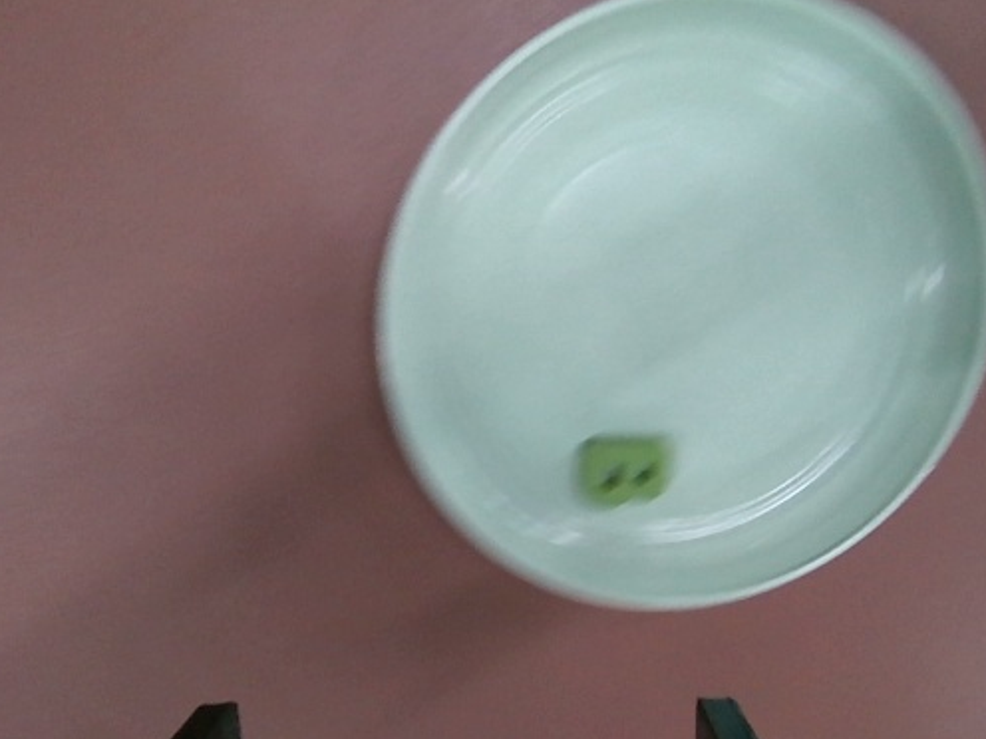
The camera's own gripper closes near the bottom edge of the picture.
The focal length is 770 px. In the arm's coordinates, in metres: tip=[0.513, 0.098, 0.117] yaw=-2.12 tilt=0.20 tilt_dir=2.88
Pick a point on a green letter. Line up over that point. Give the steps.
Green letter: pixel (623, 467)
Spot straight below the gripper: (465, 524)
Offset right in the image ≈ 0.056 m
Offset up in the image ≈ 0.011 m
Image right, in the arm's axes = (cos(yaw), sin(yaw)) = (cos(-2.12), sin(-2.12)) = (-0.522, -0.853)
Image up, in the arm's axes = (-sin(yaw), cos(yaw)) = (0.853, -0.522)
Move = offset right · image right + offset up · image up = 0.056 · (-0.522, -0.853) + 0.011 · (0.853, -0.522) = (-0.020, -0.054) m
Goal = tip + move = (0.513, 0.098) + (-0.020, -0.054) = (0.493, 0.044) m
Length of the move = √((-0.020)² + (-0.054)²) = 0.058 m
Lined up before moving (within 0.02 m)? 0.058 ≥ 0.02, so no
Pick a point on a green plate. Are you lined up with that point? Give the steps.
Green plate: pixel (476, 191)
Spot straight below the gripper: (465, 524)
Offset right in the image ≈ 0.006 m
Offset up in the image ≈ 0.105 m
Image right, in the arm's axes = (cos(yaw), sin(yaw)) = (cos(-2.12), sin(-2.12)) = (-0.522, -0.853)
Image up, in the arm's axes = (-sin(yaw), cos(yaw)) = (0.853, -0.522)
Move = offset right · image right + offset up · image up = 0.006 · (-0.522, -0.853) + 0.105 · (0.853, -0.522) = (0.086, -0.060) m
Goal = tip + move = (0.513, 0.098) + (0.086, -0.060) = (0.599, 0.038) m
Length of the move = √(0.086² + (-0.060)²) = 0.105 m
Lined up (within 0.02 m)? 0.105 ≥ 0.02, so no
